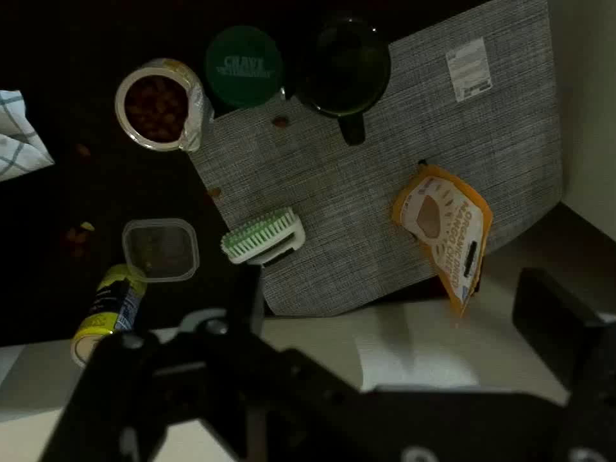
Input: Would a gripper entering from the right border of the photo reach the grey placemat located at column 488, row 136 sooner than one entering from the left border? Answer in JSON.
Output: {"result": "yes"}
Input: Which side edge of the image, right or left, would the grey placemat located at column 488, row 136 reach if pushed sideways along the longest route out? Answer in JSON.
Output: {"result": "left"}
